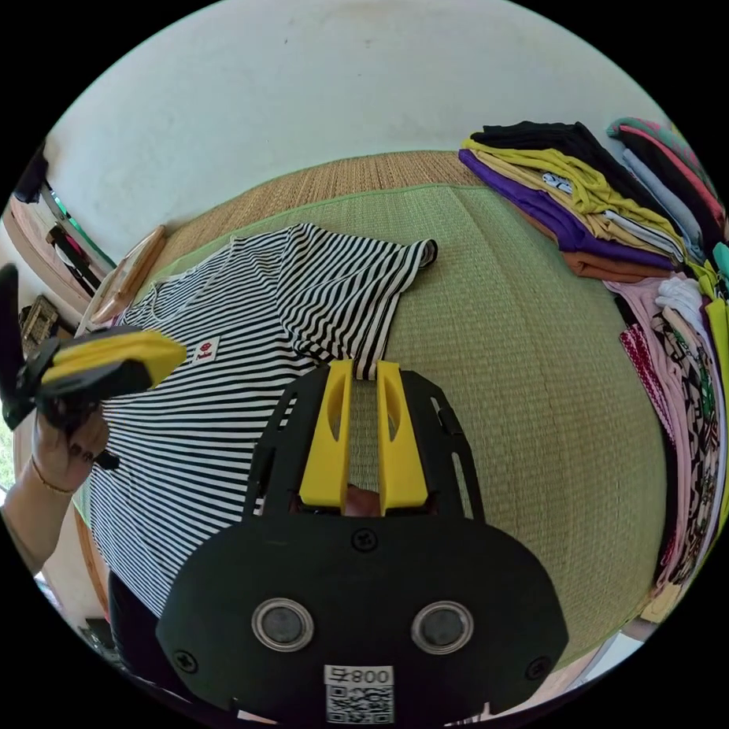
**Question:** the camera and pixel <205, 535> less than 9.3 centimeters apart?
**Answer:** No

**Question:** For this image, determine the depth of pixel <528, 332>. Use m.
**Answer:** Pixel <528, 332> sits about 0.197 meters away.

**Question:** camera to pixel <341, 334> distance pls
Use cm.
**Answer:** Close to 23.3 centimeters.

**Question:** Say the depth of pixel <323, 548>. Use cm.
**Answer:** Around 4.1 centimeters.

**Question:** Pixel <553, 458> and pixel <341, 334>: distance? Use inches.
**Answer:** Approximately 9.7 inches.

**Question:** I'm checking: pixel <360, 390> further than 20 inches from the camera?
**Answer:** No

